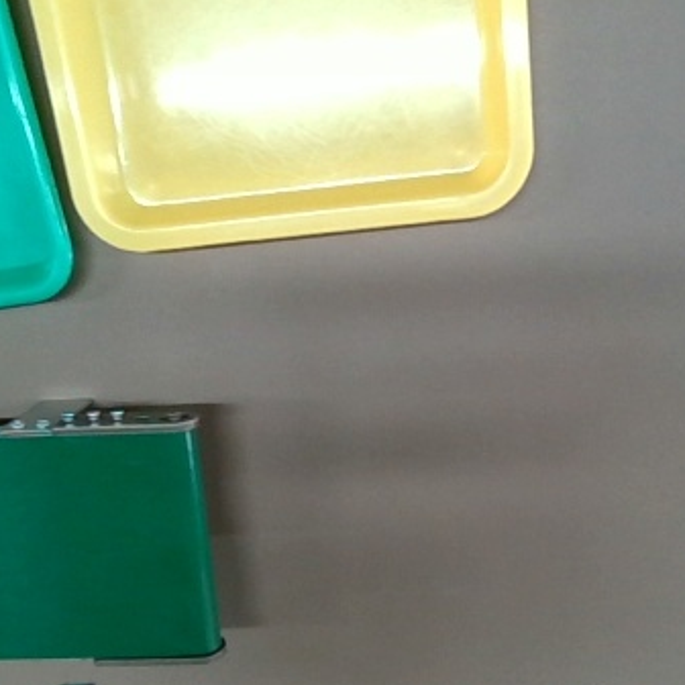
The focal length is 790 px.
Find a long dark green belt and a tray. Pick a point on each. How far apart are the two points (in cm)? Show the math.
Long dark green belt: at (43, 533), depth ≈ 47.5 cm
Tray: at (255, 84), depth ≈ 45.9 cm
Gap across the image ≈ 29.5 cm
Depth gap = 47.5 − 45.9 = 1.6 cm
Distance = √(gap across the image² + depth gap²) = √(29.5² + 1.6²) = 29.5 cm
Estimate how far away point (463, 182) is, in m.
0.464
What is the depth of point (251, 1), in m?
0.445
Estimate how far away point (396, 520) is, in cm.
54.6
